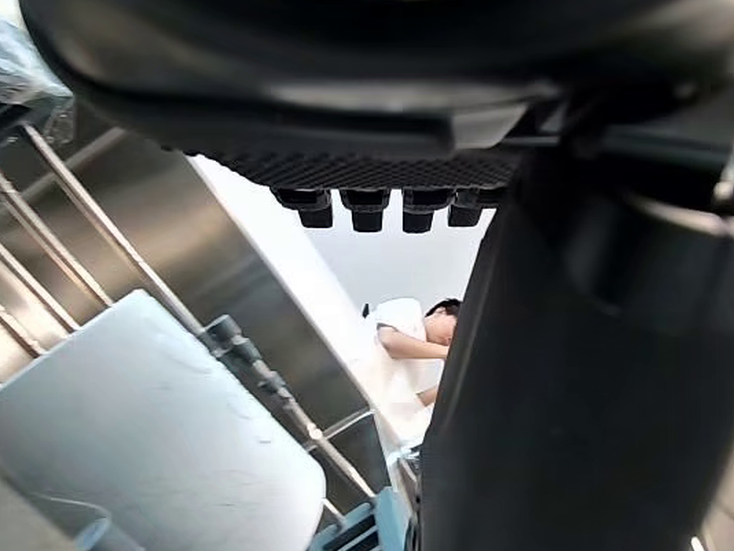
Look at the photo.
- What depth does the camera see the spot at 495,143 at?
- Depth: 5 centimeters.
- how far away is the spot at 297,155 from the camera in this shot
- Somewhere near 6 centimeters.
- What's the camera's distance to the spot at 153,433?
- Approximately 16 centimeters.
